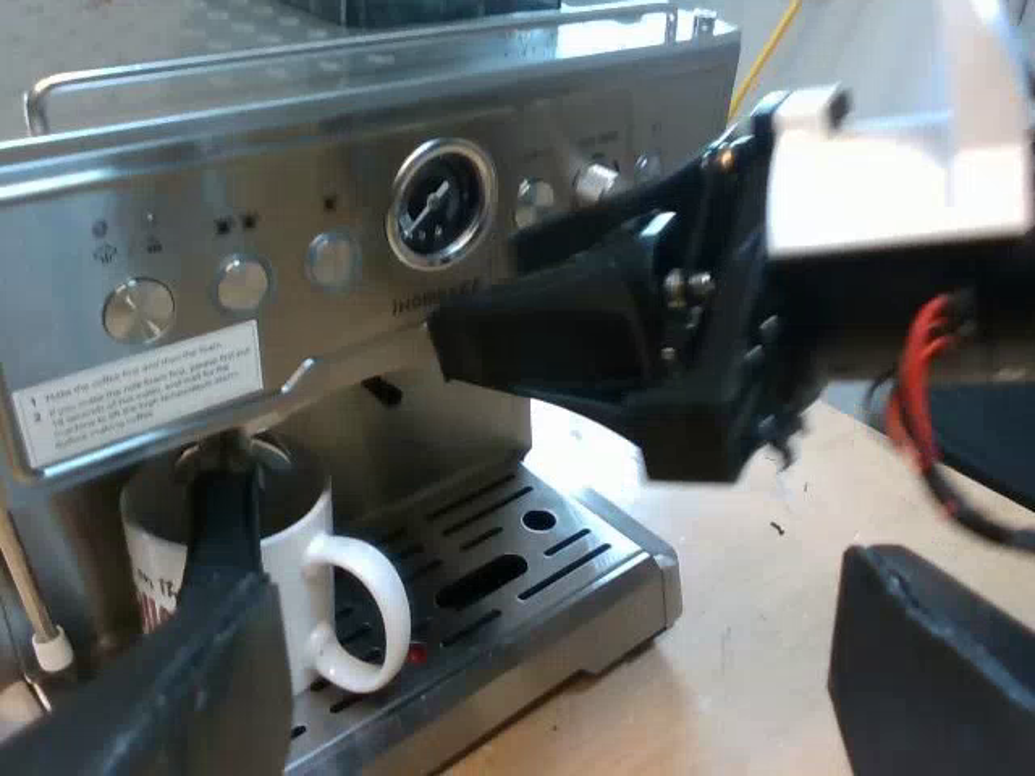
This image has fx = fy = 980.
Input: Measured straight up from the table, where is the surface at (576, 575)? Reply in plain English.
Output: Measured up from the table, the surface at (576, 575) is at 2 inches.
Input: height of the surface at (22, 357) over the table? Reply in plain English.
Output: Measured up from the table, the surface at (22, 357) is at 10 inches.
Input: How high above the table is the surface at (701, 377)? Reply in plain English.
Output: Relative to the table, the height of the surface at (701, 377) is 12 inches.
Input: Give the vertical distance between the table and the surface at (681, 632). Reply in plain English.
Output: The surface at (681, 632) is 0 inches above the table.
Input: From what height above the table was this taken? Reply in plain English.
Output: The lens's height over the table is 16 inches.
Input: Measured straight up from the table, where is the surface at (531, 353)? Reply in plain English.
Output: The surface at (531, 353) is 11 inches above the table.
